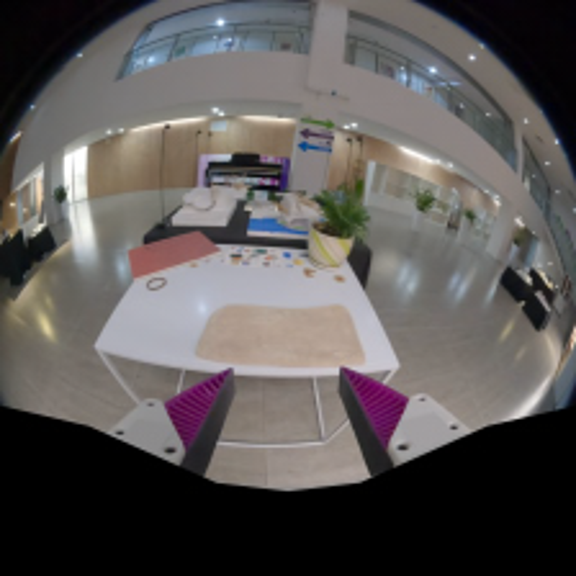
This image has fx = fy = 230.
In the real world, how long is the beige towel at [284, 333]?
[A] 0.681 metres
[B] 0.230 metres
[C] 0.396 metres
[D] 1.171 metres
[C]
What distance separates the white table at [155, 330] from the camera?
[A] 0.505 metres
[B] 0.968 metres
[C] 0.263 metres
[A]
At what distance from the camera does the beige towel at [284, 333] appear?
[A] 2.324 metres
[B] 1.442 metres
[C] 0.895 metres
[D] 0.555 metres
[D]
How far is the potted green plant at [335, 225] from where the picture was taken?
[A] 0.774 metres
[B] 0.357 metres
[A]
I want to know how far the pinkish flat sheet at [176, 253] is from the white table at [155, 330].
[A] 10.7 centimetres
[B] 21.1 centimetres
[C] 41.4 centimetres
[C]
